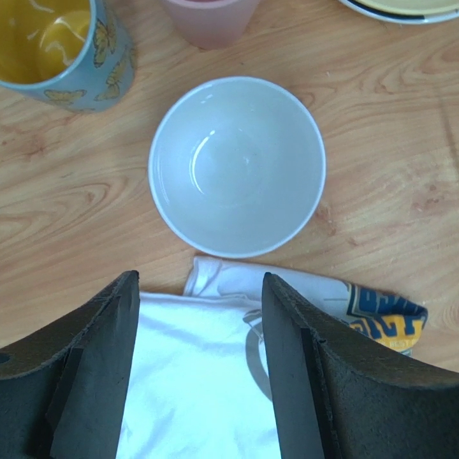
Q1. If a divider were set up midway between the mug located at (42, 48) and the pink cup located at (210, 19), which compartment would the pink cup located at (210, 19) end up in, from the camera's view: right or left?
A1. right

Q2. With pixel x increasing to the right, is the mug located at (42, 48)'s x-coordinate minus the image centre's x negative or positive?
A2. negative

